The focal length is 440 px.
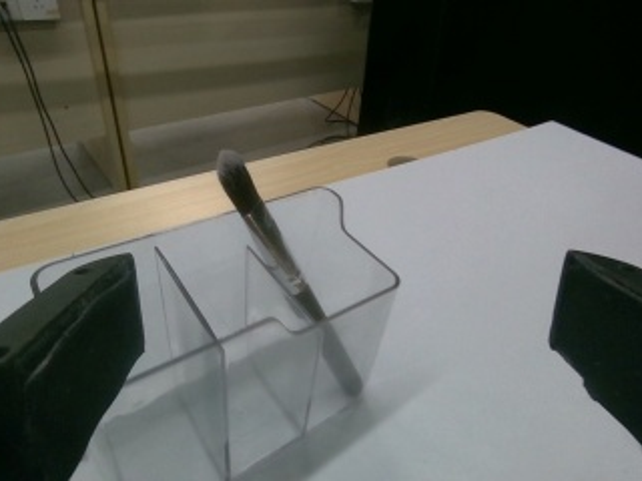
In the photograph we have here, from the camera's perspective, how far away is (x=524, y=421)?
23.6 cm

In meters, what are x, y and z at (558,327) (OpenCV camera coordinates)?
(0.045, 0.017, 0.084)

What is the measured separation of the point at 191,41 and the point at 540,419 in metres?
1.410

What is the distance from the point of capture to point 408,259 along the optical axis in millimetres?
333

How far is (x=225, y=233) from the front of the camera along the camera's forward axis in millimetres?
187

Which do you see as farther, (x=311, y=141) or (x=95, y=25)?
(x=311, y=141)

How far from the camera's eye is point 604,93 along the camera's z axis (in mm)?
998

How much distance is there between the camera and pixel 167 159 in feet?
5.503

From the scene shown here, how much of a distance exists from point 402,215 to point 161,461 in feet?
0.918

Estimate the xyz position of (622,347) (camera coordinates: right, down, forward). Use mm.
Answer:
(48, 17, 70)

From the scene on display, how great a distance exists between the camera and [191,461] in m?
0.164

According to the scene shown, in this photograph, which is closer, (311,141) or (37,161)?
(37,161)

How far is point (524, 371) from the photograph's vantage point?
26.2cm

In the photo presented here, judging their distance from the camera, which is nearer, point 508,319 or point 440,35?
point 508,319

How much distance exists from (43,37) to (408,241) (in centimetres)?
117.3

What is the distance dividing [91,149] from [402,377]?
161.2 cm

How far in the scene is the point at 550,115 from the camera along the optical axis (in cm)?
112.8

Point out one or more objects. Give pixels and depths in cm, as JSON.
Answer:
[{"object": "holder", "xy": [199, 331], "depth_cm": 14.6}]
